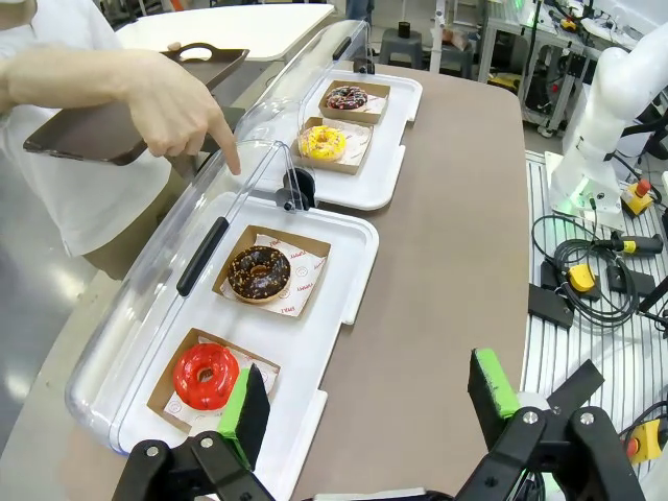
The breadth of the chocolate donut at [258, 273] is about 0.09m.
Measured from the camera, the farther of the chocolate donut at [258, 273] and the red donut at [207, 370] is the chocolate donut.
